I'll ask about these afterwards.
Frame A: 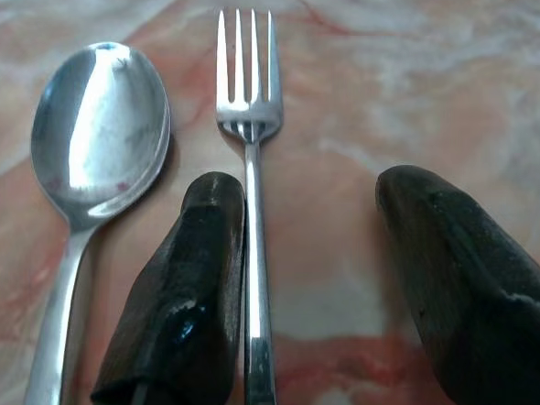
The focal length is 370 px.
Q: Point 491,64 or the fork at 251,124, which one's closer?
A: The fork at 251,124.
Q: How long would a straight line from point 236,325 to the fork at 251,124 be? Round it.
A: 7 centimetres.
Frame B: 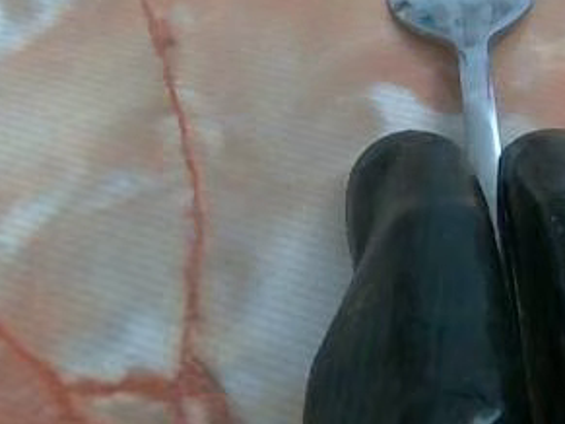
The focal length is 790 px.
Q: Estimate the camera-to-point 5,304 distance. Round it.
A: 11 centimetres.
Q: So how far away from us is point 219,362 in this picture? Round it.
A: 10 centimetres.
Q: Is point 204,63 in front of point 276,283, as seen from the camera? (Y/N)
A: N.
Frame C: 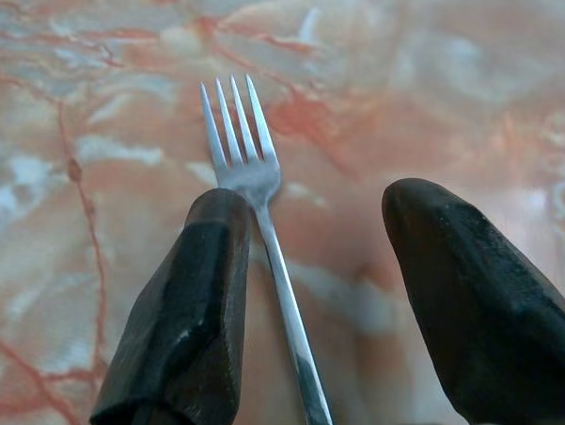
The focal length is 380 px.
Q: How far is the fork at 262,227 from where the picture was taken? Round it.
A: 13 centimetres.
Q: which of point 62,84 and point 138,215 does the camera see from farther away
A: Point 62,84.
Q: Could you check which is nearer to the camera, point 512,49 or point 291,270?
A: Point 291,270.
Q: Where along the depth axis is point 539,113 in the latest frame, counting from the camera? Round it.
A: 15 centimetres.
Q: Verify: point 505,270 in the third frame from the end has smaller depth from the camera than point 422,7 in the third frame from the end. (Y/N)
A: Y.
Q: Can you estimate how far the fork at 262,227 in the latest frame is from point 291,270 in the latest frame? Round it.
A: 2 centimetres.
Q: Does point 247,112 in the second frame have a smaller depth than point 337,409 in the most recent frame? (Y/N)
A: N.
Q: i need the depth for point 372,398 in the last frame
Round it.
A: 10 centimetres.
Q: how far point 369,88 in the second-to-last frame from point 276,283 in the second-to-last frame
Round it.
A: 3 centimetres.
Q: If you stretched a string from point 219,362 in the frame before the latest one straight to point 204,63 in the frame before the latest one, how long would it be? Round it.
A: 5 centimetres.
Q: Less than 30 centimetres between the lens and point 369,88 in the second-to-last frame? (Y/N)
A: Y.
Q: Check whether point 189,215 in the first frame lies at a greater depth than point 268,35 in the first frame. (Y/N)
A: N.
